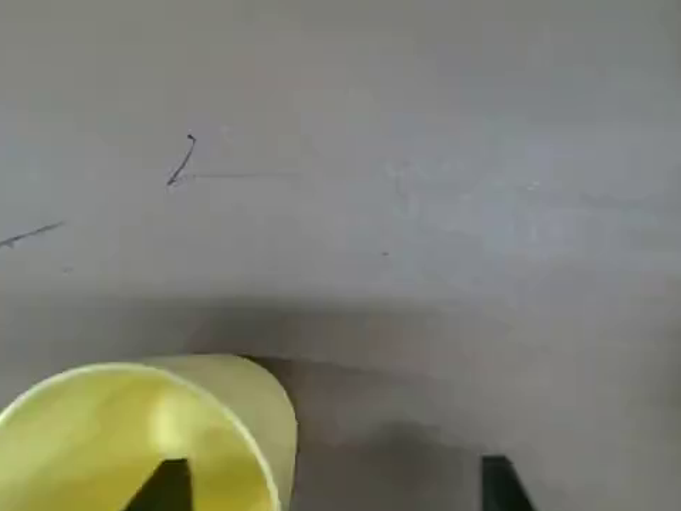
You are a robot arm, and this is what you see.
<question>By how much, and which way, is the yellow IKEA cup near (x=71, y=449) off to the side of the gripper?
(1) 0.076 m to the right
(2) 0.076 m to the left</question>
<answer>(2)</answer>
